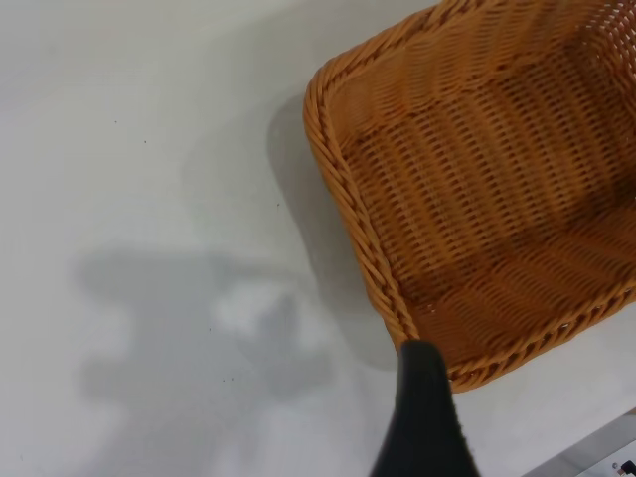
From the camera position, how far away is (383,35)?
344 mm

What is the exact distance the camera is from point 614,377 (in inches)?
18.55

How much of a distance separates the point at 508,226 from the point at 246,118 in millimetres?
202

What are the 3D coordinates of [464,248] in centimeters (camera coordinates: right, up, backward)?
(9.9, -0.2, -43.4)

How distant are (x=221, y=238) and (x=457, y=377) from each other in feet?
0.586

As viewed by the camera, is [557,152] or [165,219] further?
[557,152]

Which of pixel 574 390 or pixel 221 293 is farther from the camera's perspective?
pixel 574 390

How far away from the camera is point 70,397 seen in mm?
384

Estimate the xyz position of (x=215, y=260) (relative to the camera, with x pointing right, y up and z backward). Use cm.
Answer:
(-7.4, -1.0, -40.9)

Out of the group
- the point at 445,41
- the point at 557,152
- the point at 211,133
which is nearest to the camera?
the point at 445,41

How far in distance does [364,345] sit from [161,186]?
176mm

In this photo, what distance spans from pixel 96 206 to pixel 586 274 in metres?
0.320

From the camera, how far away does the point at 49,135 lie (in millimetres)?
391

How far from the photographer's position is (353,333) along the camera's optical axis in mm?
426

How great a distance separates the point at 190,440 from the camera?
397 millimetres

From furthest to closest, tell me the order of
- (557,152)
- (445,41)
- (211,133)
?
(557,152)
(211,133)
(445,41)

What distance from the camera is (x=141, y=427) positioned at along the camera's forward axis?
39.2cm

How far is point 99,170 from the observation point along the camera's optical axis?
0.397m

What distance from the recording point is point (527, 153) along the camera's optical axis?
44.9 centimetres

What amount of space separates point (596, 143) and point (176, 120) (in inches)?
12.09

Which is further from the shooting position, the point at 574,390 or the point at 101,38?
the point at 574,390

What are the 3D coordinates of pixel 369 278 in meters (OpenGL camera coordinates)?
(0.024, -0.018, -0.332)

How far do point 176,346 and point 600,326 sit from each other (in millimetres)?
317
